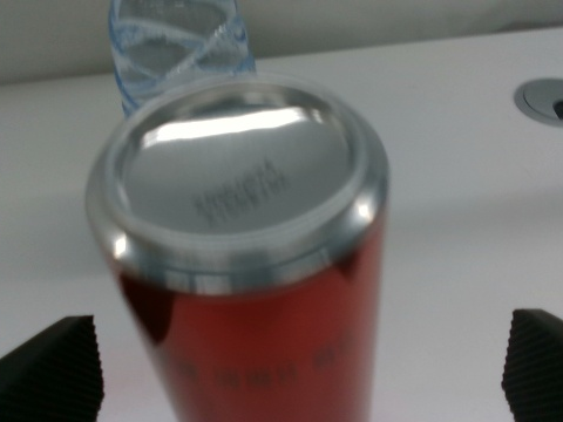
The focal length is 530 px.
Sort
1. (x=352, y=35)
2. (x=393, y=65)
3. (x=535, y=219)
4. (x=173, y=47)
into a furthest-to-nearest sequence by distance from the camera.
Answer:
(x=352, y=35), (x=393, y=65), (x=535, y=219), (x=173, y=47)

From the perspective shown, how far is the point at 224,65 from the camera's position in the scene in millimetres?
240

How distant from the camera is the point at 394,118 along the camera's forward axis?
1.171 ft

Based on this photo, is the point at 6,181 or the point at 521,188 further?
the point at 6,181

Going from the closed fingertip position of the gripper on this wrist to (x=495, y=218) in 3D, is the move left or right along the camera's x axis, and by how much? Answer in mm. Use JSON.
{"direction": "right", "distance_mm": 108}

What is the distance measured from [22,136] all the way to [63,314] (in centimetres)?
16.4

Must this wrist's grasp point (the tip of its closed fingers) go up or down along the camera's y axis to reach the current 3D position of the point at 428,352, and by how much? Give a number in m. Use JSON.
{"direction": "down", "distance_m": 0.030}

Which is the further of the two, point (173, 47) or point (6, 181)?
point (6, 181)

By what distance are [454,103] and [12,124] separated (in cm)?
30.7

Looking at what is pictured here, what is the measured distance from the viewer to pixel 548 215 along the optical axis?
11.30 inches

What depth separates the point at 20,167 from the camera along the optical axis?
0.339 m

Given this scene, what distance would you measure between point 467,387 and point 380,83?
0.237m

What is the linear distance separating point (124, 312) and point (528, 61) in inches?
13.40

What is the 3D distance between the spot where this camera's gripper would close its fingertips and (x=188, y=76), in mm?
154

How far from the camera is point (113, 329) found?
247 millimetres

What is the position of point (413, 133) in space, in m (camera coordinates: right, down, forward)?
(0.085, -0.051, 0.344)

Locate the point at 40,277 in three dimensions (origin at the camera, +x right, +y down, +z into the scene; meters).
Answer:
(-0.123, 0.034, 0.272)

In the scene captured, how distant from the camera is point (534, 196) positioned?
29.8cm

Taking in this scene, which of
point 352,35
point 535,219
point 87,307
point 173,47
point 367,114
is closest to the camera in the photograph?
point 173,47

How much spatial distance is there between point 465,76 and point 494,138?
0.076 meters

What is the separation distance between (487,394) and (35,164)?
0.947 ft

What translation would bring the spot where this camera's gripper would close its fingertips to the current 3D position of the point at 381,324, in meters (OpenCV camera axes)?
(0.039, 0.020, 0.124)

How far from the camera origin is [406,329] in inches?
9.47

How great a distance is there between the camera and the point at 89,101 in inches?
15.44

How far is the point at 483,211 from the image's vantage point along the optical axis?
0.954 ft

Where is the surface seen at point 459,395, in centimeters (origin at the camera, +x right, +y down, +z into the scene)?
(7.3, 7.6, 21.8)

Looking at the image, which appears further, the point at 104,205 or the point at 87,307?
the point at 104,205
